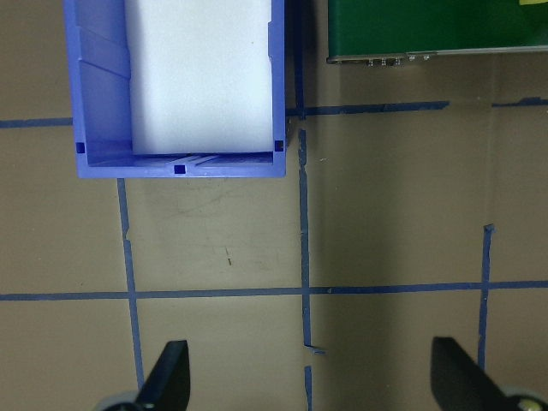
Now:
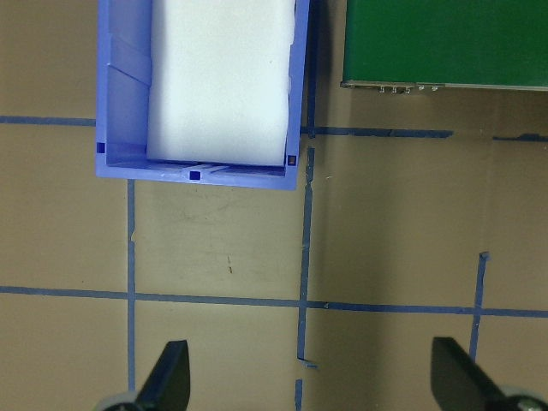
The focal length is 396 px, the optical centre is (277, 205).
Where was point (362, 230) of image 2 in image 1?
[361, 211]
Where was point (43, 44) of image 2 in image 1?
[16, 44]
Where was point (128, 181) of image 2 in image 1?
[117, 179]
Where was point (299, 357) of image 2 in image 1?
[306, 344]
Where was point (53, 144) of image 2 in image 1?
[37, 146]
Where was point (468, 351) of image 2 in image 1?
[478, 326]
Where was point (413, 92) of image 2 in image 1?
[404, 62]
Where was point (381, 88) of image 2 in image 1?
[370, 61]
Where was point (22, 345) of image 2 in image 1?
[28, 351]
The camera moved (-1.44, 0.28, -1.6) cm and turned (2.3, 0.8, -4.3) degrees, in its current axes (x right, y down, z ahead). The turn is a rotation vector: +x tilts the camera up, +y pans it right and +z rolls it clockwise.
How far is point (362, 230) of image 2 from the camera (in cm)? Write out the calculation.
Match in image 1: (361, 211)
Lens distortion: small
Corrected for the turn = (361, 211) rotated by (-2.3, -0.8, 4.3) degrees = (354, 233)
Disparity in x = 354 - 362 = -8 px, too small to triangulate
Estimated depth ≈ 53.9 cm
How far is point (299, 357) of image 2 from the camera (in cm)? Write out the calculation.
Match in image 1: (306, 344)
Lens distortion: small
Corrected for the turn = (306, 344) rotated by (-2.3, -0.8, 4.3) degrees = (290, 364)
Disparity in x = 290 - 299 = -9 px, too small to triangulate
Estimated depth ≈ 56.6 cm
